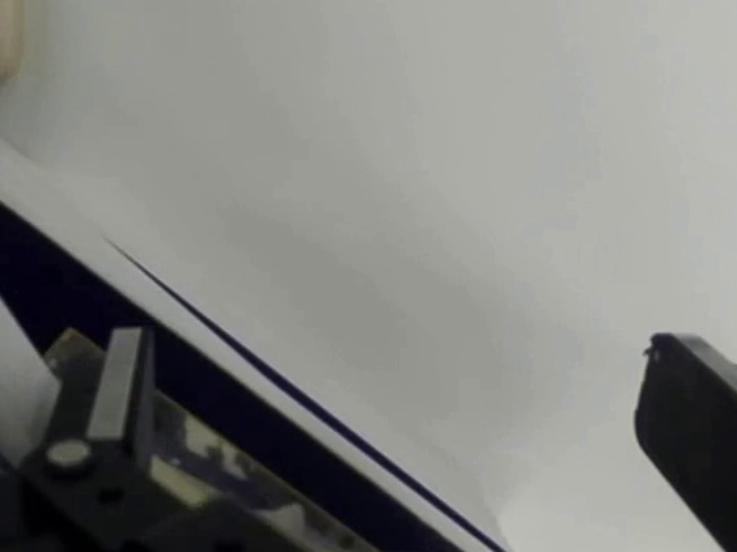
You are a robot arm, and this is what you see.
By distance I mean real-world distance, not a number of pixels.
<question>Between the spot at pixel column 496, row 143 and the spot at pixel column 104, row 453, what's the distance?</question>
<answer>18.0 cm.</answer>
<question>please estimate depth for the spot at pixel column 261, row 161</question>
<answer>25.1 cm.</answer>
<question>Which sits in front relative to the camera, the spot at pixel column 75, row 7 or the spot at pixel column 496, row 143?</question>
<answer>The spot at pixel column 75, row 7.</answer>
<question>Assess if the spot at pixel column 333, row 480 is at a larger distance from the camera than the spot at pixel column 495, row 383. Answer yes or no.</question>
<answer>No.</answer>
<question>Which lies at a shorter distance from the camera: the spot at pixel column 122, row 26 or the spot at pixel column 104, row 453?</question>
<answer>The spot at pixel column 104, row 453.</answer>
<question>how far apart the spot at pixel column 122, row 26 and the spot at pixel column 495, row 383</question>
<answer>15.9 cm.</answer>
